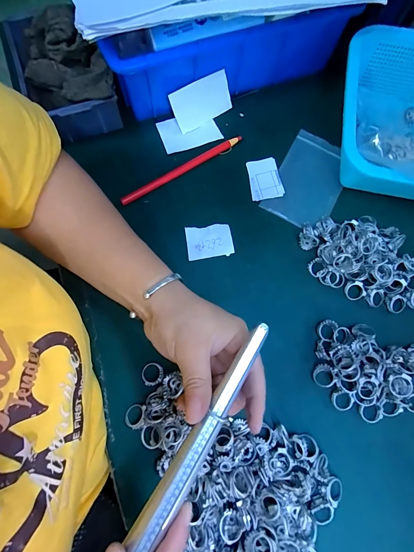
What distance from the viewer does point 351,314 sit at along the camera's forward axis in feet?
1.064

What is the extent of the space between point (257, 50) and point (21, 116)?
26.8 cm

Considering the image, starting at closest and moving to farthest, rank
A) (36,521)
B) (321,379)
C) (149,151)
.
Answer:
(36,521) → (321,379) → (149,151)

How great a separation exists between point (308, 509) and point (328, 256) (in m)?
0.249

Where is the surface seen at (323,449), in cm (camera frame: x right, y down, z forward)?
(11.6, 17.3, 29.0)

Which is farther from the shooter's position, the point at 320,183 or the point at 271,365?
the point at 320,183

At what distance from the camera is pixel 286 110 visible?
0.378 m

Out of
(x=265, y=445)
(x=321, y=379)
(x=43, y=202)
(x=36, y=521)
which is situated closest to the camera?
(x=36, y=521)

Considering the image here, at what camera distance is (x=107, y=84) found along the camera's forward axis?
11.90 inches

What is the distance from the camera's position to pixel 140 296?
0.246 meters

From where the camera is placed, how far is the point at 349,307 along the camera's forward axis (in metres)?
0.325

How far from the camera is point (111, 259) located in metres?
0.249

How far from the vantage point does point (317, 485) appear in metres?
0.279

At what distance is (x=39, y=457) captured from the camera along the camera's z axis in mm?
185

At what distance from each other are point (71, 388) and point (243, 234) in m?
0.236

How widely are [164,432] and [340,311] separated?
22.3 centimetres

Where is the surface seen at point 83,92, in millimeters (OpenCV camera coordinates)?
(-135, -199, 317)

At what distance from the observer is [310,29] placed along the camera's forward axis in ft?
1.052

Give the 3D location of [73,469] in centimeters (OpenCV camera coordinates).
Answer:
(-9.5, 13.7, 20.6)

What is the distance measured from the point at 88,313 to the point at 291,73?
0.393 m

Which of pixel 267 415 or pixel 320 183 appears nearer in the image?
pixel 267 415

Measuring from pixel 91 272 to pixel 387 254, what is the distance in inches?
12.45

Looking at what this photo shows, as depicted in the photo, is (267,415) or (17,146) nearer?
(17,146)
